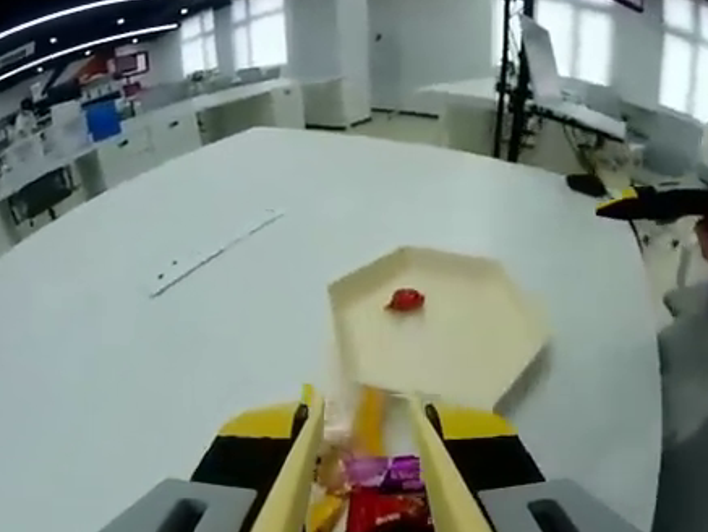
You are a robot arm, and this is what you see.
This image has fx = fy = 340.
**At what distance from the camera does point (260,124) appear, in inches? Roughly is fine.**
111 in

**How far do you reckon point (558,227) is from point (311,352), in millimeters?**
435 mm

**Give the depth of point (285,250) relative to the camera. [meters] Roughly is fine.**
0.46 m

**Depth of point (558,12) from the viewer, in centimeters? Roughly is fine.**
272 cm

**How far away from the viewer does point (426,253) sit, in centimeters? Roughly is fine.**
39 cm

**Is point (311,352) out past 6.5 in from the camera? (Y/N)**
Y

